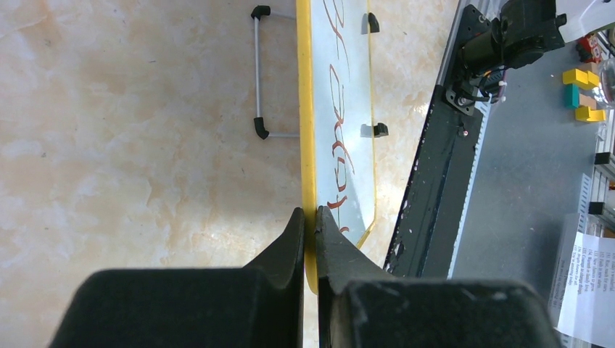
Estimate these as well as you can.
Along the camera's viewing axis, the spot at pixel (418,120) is 484 millimetres out.
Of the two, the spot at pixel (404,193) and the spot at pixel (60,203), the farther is the spot at pixel (404,193).
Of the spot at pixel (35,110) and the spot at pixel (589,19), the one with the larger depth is the spot at pixel (589,19).
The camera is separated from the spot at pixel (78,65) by 287 millimetres.
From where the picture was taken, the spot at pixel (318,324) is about 54 millimetres away.
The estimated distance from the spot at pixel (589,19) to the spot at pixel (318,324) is 513 millimetres.
